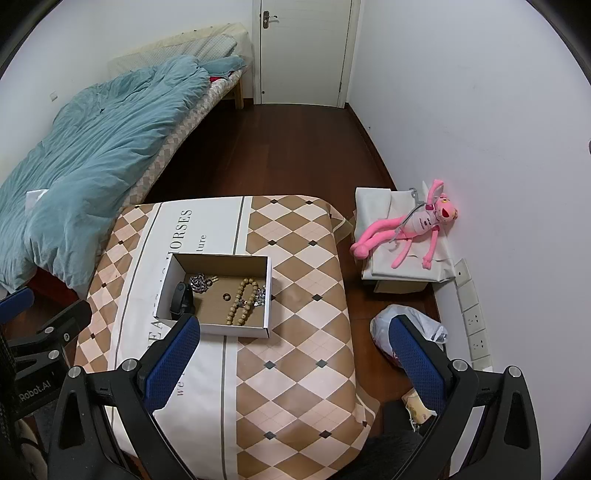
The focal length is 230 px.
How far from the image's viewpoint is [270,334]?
1.176ft

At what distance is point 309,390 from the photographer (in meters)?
0.304

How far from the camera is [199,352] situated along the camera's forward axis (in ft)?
1.085

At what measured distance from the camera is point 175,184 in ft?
3.950

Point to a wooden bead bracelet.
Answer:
(240, 301)

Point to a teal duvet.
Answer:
[96,140]

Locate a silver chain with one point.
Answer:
[200,283]

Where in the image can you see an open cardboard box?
[265, 292]

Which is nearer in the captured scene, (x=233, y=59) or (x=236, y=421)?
(x=236, y=421)

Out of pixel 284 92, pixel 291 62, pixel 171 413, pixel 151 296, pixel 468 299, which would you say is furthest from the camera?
pixel 284 92

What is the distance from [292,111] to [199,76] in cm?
110.5

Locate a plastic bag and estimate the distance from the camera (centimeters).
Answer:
[383,324], 72.3 centimeters

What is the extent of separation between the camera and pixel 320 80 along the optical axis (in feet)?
5.690

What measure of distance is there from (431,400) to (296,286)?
0.352 meters

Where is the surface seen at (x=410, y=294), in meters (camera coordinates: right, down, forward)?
(0.490, 0.184, 0.857)

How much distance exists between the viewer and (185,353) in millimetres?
88

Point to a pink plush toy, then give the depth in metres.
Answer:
(414, 225), 0.752 metres

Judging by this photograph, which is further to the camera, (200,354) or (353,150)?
(353,150)

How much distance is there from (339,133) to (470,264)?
1.470 meters

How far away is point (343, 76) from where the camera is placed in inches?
66.21

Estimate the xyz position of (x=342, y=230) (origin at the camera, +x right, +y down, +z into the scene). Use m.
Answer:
(0.132, -0.057, 0.611)

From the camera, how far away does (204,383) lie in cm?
30.2

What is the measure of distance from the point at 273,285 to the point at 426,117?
0.958 metres
